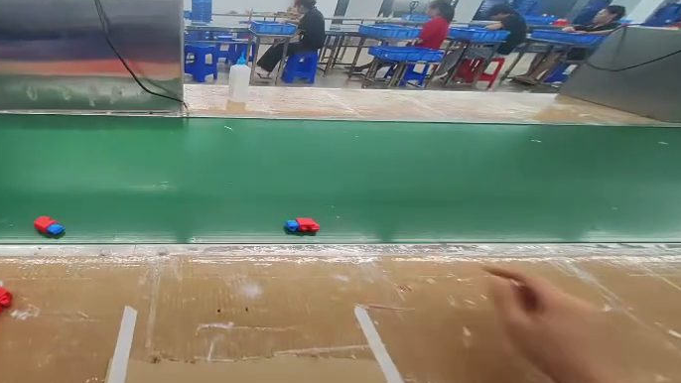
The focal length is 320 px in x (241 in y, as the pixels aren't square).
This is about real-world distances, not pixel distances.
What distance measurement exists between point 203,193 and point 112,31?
768 mm

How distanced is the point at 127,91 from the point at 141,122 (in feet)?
0.435

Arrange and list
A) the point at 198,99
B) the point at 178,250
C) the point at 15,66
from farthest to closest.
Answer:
the point at 198,99 → the point at 15,66 → the point at 178,250

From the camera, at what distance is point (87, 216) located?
1019 millimetres

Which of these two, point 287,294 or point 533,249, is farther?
point 533,249

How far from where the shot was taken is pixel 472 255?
62.6cm

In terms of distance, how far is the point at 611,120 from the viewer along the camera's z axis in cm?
176.7

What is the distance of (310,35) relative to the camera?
3.526 m

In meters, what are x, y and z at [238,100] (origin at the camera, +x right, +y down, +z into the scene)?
(-0.315, -0.401, 1.004)

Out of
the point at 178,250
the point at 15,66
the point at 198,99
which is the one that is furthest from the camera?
the point at 198,99

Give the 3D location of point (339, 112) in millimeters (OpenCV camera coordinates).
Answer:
(0, -343, 1109)

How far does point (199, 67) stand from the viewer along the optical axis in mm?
3107

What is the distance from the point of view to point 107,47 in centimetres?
61.2

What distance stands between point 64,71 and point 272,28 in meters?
3.090

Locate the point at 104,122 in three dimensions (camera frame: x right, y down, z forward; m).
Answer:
(-0.678, -0.268, 0.764)

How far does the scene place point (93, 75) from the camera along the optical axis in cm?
65.7

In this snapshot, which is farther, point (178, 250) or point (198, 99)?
point (198, 99)

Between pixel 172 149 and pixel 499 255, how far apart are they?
2.819ft

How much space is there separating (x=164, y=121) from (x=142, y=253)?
25.71 inches

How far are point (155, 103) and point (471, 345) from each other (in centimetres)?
91.1

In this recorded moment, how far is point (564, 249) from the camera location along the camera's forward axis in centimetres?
72.5

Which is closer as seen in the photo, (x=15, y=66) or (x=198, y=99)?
(x=15, y=66)

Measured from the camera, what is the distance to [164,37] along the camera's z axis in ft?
2.150
